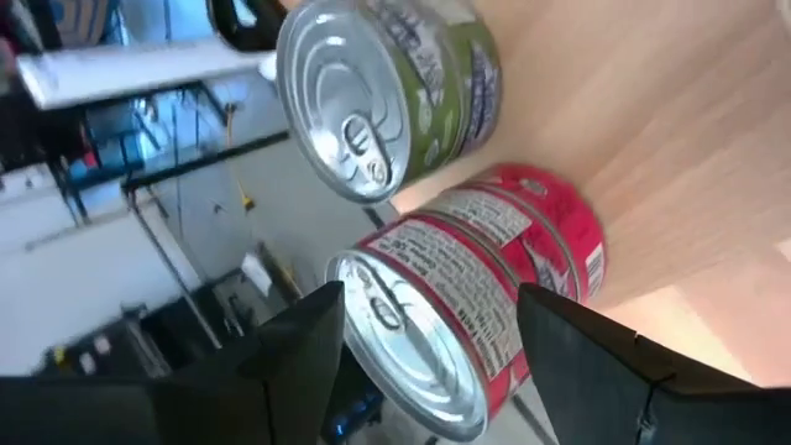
Operator: how much do we shift the wrist sideways to center the fingers on the green-labelled tin at (396, 92)
Measure in mm.
Robot: About 11 mm left.
Operator: Along the approach axis only, how far from the fingertips to the green-labelled tin at (396, 92) (mm)?
Robot: 56 mm from the fingertips.
